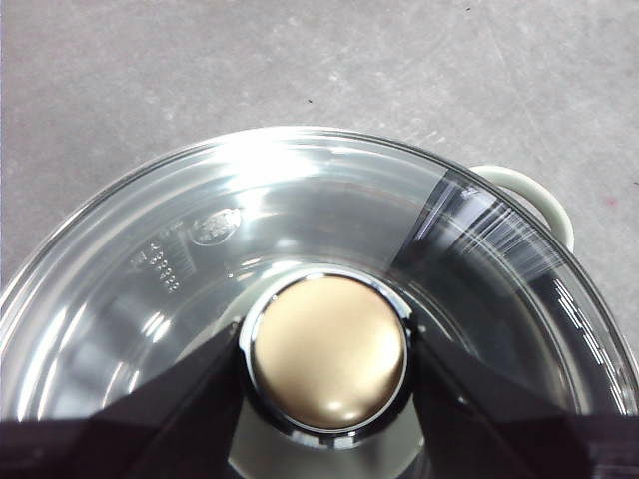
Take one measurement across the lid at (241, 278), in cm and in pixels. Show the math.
True size ≈ 23.0 cm
Edge pixels: (16, 278), (586, 278)
Apparent size = 586 − 16 = 570 px
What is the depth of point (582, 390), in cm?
18.6
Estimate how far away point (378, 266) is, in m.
0.226
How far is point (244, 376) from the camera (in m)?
0.112
